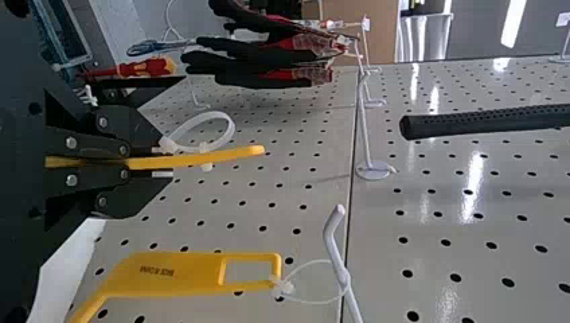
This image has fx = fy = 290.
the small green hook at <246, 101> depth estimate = Not in the image
sensor-to-white hook at <332, 246> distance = 11.7 cm
